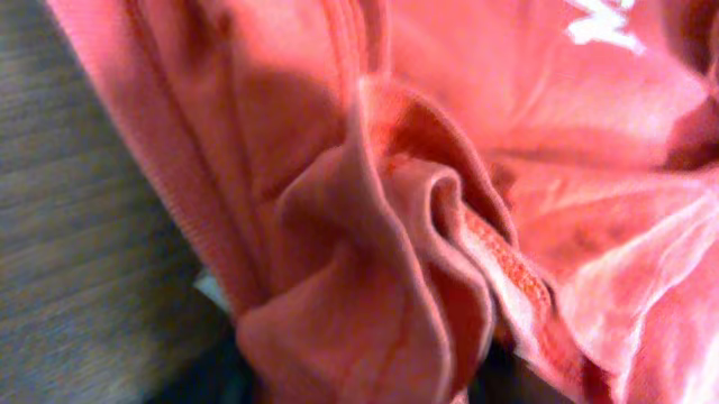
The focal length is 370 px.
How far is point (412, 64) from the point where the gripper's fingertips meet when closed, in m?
0.08

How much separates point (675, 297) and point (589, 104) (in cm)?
8.2

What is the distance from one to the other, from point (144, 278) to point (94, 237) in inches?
0.61

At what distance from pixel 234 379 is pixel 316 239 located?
0.03 m

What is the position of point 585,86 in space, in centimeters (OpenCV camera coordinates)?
(8.8, -4.5, 14.1)

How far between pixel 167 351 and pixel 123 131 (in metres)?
0.06

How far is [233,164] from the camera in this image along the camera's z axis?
9.0 cm

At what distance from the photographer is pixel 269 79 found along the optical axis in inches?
3.50

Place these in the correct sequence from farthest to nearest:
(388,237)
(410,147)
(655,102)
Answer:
(655,102) > (410,147) > (388,237)

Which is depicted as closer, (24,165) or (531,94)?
(24,165)

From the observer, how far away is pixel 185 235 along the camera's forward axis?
91 millimetres

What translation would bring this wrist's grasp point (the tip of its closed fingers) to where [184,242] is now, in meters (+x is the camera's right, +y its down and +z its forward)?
(-0.046, -0.023, 0.001)

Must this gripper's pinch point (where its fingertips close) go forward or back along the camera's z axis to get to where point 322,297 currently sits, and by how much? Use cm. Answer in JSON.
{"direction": "back", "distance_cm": 2.2}

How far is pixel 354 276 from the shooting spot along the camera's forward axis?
0.07 meters

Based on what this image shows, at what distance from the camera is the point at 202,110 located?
0.297ft

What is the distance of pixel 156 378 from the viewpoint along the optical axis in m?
0.09

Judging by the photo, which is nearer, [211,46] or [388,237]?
[388,237]

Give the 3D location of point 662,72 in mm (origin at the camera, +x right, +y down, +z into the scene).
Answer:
(129, -56, 154)

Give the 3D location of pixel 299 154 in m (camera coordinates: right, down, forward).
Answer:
(-0.015, -0.012, 0.088)

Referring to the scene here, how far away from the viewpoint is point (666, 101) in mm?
154

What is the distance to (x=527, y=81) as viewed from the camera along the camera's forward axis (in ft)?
0.43

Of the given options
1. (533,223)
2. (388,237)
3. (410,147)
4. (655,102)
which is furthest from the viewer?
(655,102)

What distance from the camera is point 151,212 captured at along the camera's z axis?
95 mm

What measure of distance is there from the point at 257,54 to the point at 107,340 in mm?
80

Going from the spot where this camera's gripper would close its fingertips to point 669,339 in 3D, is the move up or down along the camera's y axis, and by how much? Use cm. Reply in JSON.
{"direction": "down", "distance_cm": 1.9}

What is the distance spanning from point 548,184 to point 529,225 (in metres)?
0.02
